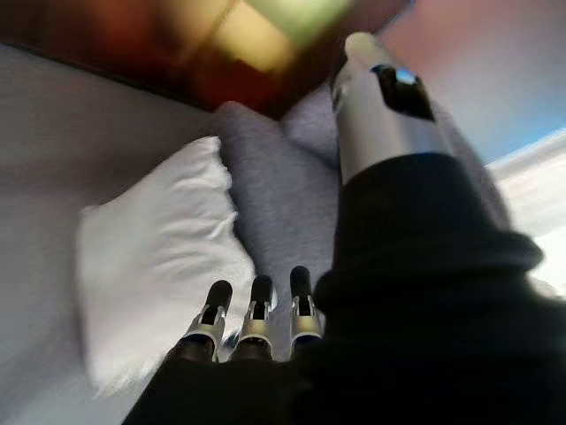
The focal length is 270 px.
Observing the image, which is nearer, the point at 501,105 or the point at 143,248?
the point at 143,248

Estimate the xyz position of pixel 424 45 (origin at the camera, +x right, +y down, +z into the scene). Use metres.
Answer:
(0.542, -0.657, 1.037)

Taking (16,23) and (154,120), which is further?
(154,120)

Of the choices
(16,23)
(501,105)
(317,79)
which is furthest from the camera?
(317,79)

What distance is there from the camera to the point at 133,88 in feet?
3.101

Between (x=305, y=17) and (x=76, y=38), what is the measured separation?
0.742 meters

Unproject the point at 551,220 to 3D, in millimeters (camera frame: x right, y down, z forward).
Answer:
(1357, 12, 1374)

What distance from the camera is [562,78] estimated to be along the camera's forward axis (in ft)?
2.646

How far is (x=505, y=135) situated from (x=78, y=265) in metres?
1.311

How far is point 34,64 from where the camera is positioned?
2.449 feet

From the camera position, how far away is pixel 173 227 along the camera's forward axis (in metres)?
0.482

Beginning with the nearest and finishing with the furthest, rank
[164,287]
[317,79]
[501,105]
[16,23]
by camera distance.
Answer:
[164,287]
[16,23]
[501,105]
[317,79]

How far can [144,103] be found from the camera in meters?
0.951

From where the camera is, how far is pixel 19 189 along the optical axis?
591mm

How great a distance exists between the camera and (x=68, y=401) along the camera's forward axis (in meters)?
0.495

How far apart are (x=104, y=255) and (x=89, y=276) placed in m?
0.057

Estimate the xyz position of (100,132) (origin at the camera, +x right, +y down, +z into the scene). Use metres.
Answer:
(-0.525, -0.249, 0.787)

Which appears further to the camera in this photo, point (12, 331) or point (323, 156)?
point (323, 156)

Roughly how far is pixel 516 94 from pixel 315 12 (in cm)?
74.1

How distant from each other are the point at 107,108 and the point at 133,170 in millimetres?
226

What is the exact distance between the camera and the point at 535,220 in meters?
1.416

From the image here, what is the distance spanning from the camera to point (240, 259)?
0.494m

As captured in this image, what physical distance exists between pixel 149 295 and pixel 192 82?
0.895 m
